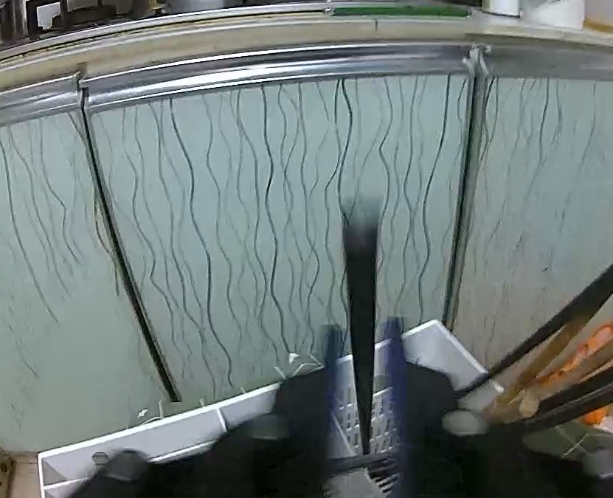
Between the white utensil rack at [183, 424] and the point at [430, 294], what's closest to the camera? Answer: the white utensil rack at [183, 424]
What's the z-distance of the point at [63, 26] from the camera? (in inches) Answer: 23.0 inches
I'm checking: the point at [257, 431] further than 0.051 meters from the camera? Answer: yes
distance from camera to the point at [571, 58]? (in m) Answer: 0.476 meters
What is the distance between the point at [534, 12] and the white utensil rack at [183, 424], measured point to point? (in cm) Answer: 64.3 centimeters
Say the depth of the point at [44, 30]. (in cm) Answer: 63.5 centimeters
